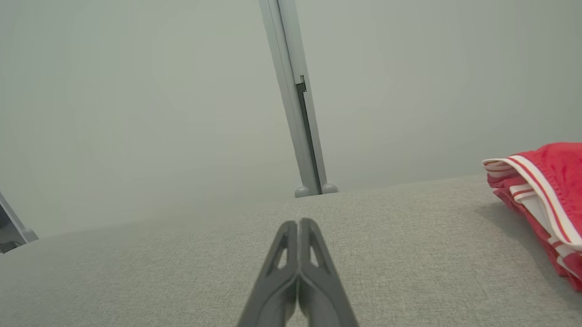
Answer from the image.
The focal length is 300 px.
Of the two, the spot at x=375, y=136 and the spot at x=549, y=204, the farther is the spot at x=375, y=136.
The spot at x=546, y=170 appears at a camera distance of 23 centimetres.
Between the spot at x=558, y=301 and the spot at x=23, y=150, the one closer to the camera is the spot at x=558, y=301.
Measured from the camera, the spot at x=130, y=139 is 80 centimetres away.
